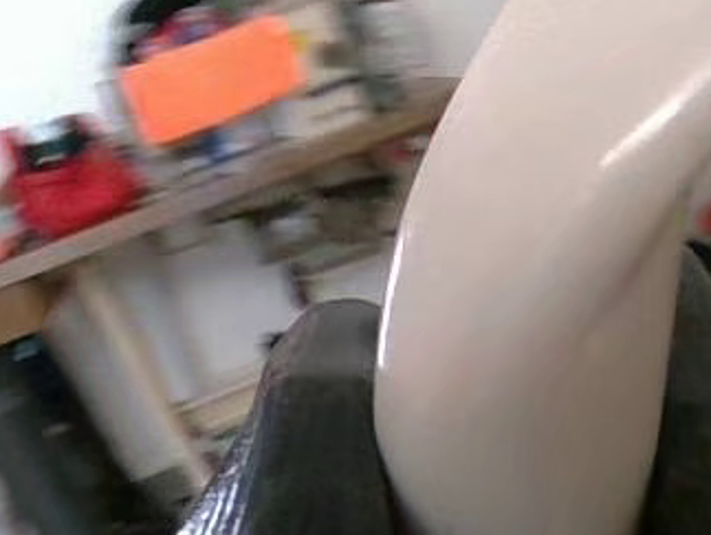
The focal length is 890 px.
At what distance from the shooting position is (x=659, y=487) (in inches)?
2.41

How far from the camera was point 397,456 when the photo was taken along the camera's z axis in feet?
0.206

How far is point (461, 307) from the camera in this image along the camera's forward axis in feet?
0.190

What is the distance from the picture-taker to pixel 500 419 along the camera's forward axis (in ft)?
0.189

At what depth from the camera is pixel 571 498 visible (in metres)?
0.060

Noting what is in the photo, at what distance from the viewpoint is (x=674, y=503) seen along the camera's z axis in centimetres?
5.9

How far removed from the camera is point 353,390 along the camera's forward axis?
0.067 m

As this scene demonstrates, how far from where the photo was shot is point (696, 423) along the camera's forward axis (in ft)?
0.206

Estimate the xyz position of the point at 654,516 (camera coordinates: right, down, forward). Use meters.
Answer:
(0.021, 0.018, 0.061)

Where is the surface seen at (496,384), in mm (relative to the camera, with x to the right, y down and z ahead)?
(9, 8, 57)

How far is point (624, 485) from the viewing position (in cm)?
6.0

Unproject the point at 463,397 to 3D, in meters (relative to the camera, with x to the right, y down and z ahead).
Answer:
(0.007, 0.009, 0.058)
